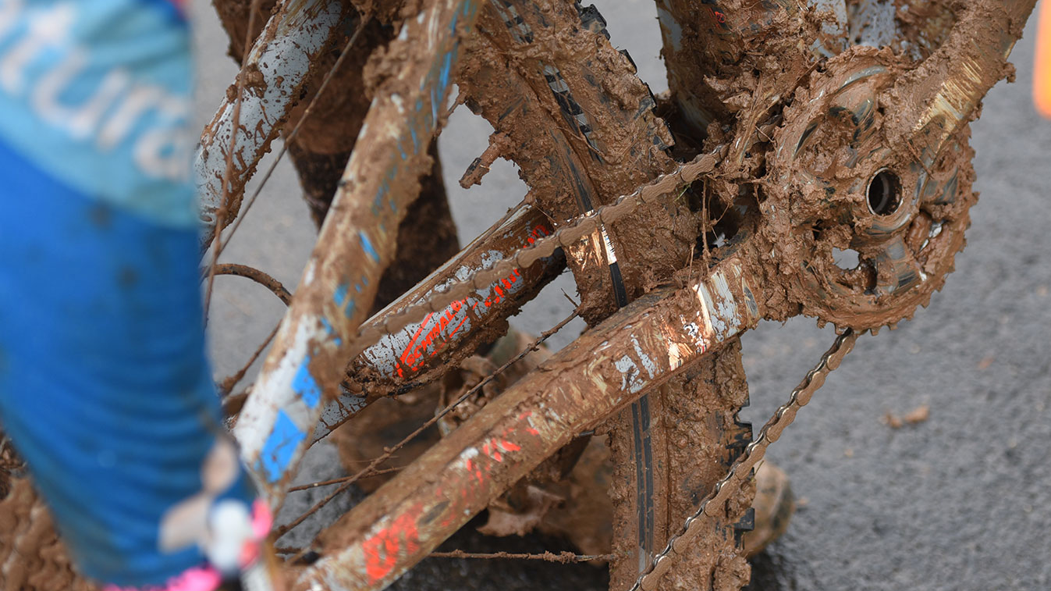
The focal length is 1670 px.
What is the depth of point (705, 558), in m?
0.896
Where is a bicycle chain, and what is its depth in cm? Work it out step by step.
Position in the image: (546, 247)
Opposite edges: (351, 354), (729, 151)
Size in the image = √((729 - 351)² + (354 - 151)²) = 429 px
Physical size ≈ 21.3 cm
Depth = focal length × physical size / size in the image = 1670 × 21.3 / 429 = 82.9 cm
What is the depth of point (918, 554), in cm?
114.3
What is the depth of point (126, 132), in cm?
54.7
